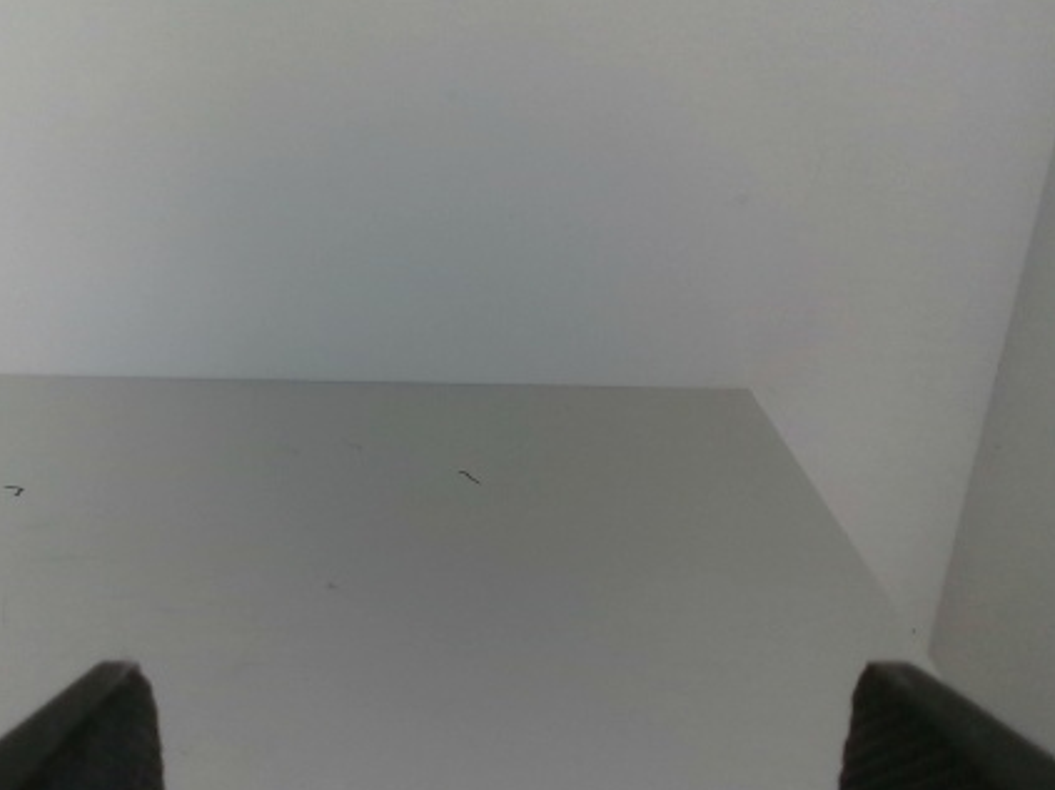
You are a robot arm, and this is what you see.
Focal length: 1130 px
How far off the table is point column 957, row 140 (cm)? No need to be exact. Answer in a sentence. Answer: Measured up from the table, point column 957, row 140 is at 15 cm.
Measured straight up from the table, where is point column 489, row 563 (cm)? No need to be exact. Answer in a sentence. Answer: Relative to the table, the height of point column 489, row 563 is 0 cm.
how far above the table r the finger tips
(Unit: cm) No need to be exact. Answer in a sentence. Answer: To bring its tips level with the table, the hand must descend 18 cm.
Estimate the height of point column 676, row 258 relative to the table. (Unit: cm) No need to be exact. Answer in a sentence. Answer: Relative to the table, the height of point column 676, row 258 is 8 cm.
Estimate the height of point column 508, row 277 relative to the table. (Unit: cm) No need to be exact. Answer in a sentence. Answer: Point column 508, row 277 is 7 cm above the table.
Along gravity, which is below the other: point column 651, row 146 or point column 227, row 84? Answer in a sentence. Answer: The one that's lower is point column 651, row 146.
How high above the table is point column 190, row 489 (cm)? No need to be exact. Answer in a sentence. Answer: Relative to the table, the height of point column 190, row 489 is 0 cm.
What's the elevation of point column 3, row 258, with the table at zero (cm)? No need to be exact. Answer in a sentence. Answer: Relative to the table, the height of point column 3, row 258 is 7 cm.
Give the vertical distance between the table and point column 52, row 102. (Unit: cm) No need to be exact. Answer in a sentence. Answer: Relative to the table, the height of point column 52, row 102 is 16 cm.
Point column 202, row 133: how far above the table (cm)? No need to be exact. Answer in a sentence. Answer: Point column 202, row 133 is 14 cm above the table.
